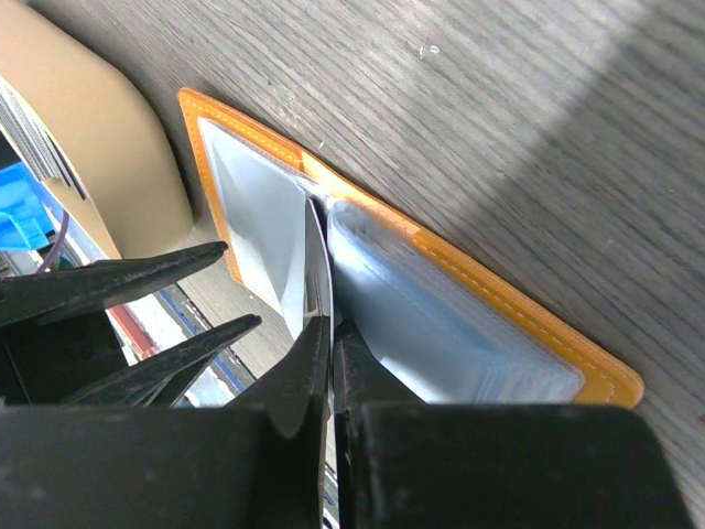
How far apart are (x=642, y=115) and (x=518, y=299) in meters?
0.047

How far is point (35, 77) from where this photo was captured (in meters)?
0.189

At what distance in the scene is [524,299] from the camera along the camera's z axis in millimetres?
105

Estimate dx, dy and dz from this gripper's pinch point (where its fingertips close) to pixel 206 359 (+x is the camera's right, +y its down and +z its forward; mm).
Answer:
(-56, 21, 54)

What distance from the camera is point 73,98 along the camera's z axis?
0.608 feet

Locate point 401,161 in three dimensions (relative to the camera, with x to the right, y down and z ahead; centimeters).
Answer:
(1.1, -2.4, 11.1)

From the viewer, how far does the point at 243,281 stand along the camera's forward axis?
22.4 centimetres

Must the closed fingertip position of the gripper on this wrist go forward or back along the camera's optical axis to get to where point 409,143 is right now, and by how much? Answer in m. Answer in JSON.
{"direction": "back", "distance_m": 0.044}

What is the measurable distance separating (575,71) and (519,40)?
0.033 feet

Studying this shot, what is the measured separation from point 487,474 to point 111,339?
21.7 centimetres

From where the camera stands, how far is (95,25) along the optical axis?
20.4cm

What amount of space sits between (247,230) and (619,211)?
13.9 centimetres

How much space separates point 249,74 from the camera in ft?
0.449

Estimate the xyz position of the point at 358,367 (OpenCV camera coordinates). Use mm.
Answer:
(1, 21, 99)

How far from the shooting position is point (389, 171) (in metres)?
0.115

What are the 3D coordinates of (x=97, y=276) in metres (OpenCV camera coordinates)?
(-0.095, 0.004, 0.174)

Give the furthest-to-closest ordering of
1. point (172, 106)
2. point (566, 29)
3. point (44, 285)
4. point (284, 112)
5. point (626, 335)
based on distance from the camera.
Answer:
point (172, 106) > point (44, 285) > point (284, 112) > point (626, 335) > point (566, 29)

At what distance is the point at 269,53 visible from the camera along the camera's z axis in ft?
0.408

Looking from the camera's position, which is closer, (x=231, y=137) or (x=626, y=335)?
(x=626, y=335)

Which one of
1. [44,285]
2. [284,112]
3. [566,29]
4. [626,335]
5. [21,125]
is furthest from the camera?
[21,125]

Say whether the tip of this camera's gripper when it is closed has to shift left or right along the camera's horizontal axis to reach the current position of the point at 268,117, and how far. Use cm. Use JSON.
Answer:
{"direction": "left", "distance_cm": 1.8}

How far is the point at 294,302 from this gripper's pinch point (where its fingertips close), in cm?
4.1

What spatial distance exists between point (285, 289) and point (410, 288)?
8.2 cm

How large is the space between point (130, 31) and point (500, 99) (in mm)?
161

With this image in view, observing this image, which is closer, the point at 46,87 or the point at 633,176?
the point at 633,176

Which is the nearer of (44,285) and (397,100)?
(397,100)

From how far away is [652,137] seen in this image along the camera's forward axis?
0.069 metres
